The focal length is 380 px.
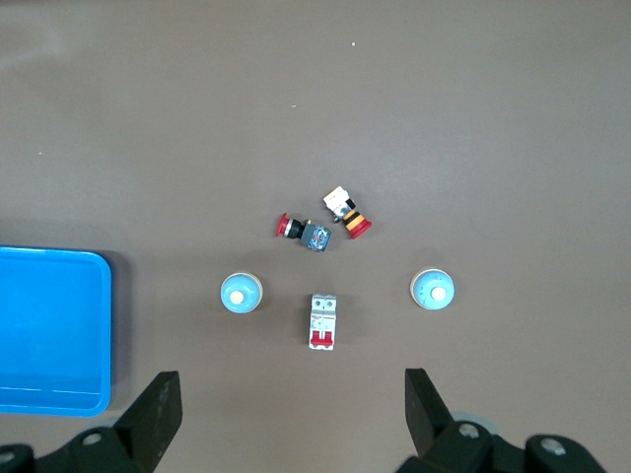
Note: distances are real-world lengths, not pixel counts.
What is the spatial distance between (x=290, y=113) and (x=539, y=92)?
14.81 inches

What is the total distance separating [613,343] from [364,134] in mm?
511

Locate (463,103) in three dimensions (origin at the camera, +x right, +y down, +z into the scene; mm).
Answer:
(220, -202, 571)

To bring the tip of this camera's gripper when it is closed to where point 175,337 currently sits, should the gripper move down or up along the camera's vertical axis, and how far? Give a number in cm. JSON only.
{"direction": "down", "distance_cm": 10.1}

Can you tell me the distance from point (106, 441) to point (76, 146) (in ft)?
2.02

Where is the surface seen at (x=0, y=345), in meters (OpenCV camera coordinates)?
(-0.518, 0.175, 0.617)

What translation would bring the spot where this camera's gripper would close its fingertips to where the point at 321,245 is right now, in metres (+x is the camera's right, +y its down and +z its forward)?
(0.017, -0.048, 0.403)

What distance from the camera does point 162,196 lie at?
0.59 meters

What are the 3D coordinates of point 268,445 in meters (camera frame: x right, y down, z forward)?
(-0.081, 0.342, 0.624)

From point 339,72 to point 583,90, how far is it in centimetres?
36.5

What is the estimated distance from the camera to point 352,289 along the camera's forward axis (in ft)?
1.97

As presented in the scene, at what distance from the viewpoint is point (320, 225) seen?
0.59m

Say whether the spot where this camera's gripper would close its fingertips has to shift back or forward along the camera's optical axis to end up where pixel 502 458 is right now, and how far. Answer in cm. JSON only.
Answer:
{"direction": "back", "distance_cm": 6.5}

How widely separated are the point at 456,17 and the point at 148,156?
51.1cm

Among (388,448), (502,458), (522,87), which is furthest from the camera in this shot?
(388,448)

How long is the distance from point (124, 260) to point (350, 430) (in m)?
0.46

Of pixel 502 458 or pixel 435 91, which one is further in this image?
pixel 435 91

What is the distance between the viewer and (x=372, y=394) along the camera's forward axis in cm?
61.3

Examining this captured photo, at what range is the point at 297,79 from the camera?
57.4 cm

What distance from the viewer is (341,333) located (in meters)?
0.61

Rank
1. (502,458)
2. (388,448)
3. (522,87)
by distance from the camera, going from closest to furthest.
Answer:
(502,458) < (522,87) < (388,448)

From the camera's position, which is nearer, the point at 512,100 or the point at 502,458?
the point at 502,458

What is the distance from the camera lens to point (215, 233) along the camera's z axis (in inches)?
23.50

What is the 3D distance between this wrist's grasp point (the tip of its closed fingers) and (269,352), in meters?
0.47

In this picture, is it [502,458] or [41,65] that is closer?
[502,458]

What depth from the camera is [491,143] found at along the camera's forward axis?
1.887 ft

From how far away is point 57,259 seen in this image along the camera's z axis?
23.71 inches
